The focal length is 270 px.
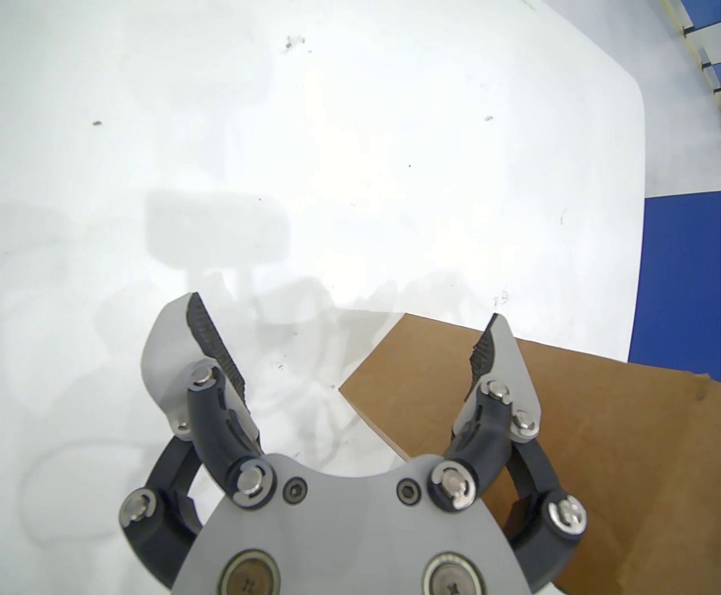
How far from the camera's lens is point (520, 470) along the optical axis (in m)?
0.075

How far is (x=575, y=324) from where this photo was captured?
0.352 metres

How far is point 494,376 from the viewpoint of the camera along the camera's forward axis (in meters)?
0.089

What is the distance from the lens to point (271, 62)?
143 mm

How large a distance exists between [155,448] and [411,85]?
0.282 meters

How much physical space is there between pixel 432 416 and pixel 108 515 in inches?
7.01

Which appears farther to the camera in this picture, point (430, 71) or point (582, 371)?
point (430, 71)

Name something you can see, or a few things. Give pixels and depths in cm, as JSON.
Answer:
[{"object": "carton", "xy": [564, 429], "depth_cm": 9.3}]

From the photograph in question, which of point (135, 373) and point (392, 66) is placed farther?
point (392, 66)

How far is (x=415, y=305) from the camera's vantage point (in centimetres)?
21.4

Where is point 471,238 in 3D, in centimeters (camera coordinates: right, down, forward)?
(10.6, -5.8, 23.5)

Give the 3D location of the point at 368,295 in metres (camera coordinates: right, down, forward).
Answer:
(0.012, -0.006, 0.192)

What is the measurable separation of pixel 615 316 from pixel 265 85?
22.62 inches

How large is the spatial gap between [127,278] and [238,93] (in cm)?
11.1

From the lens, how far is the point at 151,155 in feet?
0.403

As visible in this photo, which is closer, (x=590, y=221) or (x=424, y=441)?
(x=424, y=441)

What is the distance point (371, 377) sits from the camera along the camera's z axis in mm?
183

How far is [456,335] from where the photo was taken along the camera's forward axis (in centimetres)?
16.7
